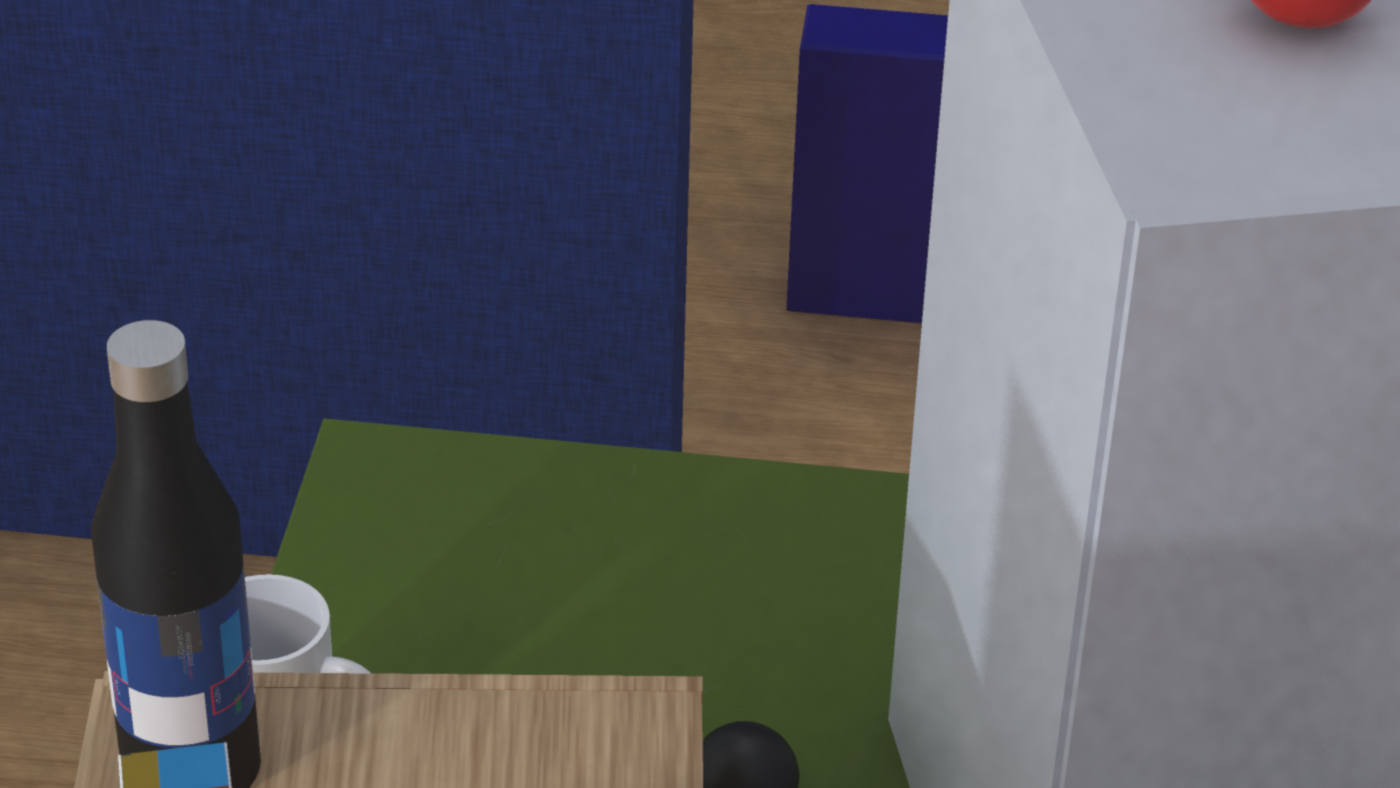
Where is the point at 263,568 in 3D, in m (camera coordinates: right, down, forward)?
(-0.435, 0.174, 3.162)

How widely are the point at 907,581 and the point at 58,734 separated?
1.546 meters

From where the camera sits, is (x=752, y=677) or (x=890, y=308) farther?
(x=890, y=308)

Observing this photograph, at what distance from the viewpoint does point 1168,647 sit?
1317 millimetres

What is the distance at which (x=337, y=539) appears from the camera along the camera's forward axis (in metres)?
1.800

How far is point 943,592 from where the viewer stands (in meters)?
1.539

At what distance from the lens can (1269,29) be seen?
1285 millimetres

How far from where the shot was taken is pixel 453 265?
9.565ft

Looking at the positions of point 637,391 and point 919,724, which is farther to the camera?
point 637,391

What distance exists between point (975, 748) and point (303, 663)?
0.336 m

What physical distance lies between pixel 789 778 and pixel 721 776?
36 mm

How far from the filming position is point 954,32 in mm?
1413

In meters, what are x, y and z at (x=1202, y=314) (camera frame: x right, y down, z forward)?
(0.191, -0.030, 1.206)

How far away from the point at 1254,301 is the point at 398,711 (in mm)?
435

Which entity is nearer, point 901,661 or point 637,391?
point 901,661

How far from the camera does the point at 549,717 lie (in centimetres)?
140.5

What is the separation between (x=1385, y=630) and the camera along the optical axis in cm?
133.4
